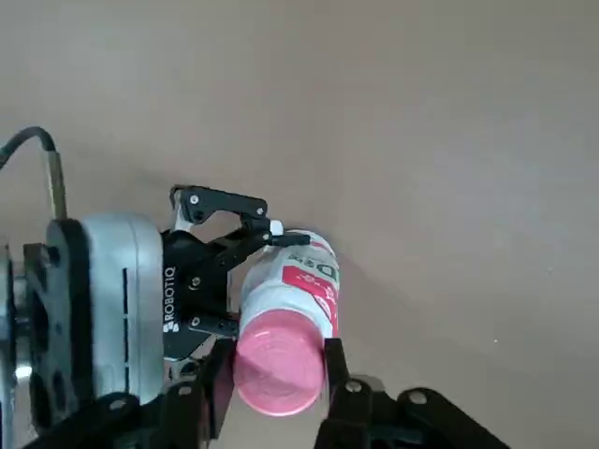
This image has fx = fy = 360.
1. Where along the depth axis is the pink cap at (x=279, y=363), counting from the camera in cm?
14.5 cm
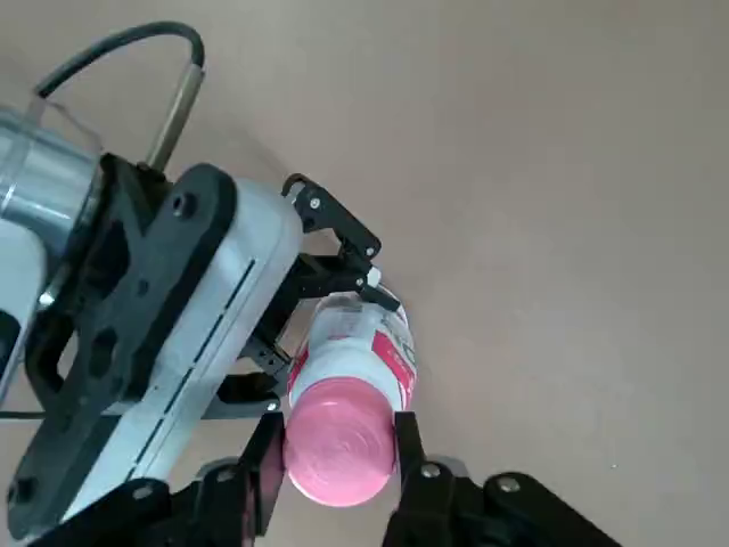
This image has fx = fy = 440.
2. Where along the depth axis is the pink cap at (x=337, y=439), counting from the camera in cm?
14.4 cm
